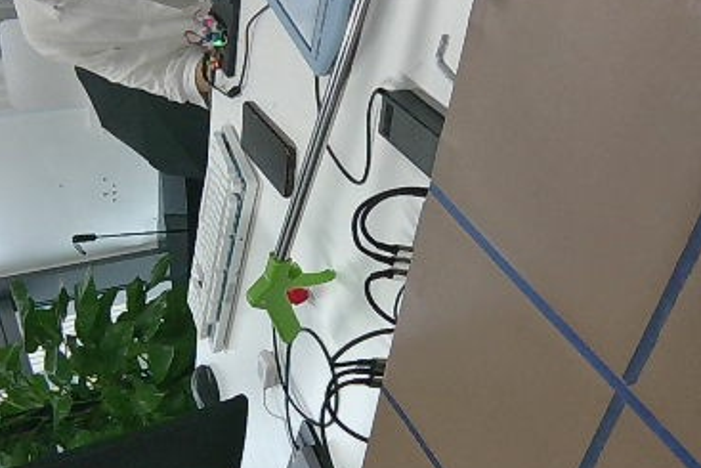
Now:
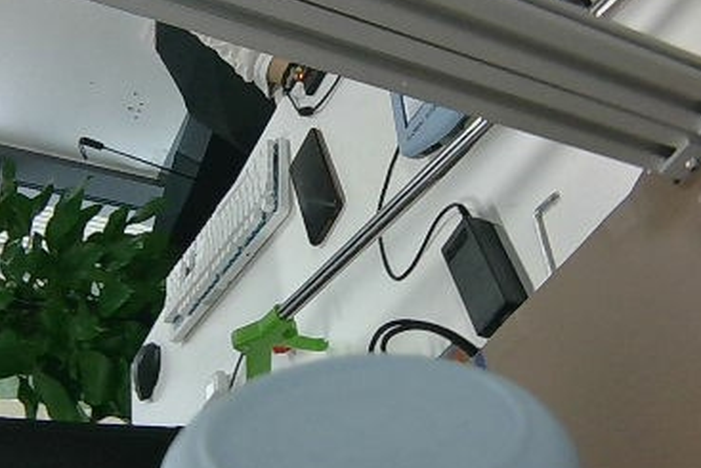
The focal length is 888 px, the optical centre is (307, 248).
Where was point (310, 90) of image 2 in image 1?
[229, 72]
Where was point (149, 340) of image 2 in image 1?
[198, 365]
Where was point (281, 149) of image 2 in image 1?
[228, 135]
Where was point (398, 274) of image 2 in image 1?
[360, 177]
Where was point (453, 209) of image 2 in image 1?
[375, 95]
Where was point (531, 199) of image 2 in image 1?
[429, 51]
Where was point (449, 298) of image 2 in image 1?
[405, 170]
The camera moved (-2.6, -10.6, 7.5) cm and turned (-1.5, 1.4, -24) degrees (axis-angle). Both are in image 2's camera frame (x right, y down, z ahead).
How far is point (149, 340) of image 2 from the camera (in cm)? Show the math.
Same point in image 1: (198, 365)
Lens distortion: small
Without the rotation = (198, 365) rotated by (1.5, -1.4, 24) degrees = (143, 284)
Disparity in y = 284 - 340 = -56 px
Pixels from centre = 284 - 248 = 36 px
Depth = (focal length · move down - pixels from centre · move ahead) / disparity = (888 · (-10.6) - 36 · 7.5) / (-56) = (-9412.8 - 270) / (-56) = -9682.8 / (-56) = 172.9 cm
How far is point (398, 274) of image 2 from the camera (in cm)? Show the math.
Same point in image 1: (360, 177)
Lens distortion: small
Without the rotation = (360, 177) rotated by (1.5, -1.4, 24) degrees = (368, 178)
Disparity in y = 178 - 274 = -96 px
Pixels from centre = 178 - 248 = -70 px
Depth = (focal length · move down - pixels from centre · move ahead) / disparity = (888 · (-10.6) - (-70) · 7.5) / (-96) = (-9412.8 - (-525)) / (-96) = -8887.8 / (-96) = 92.6 cm
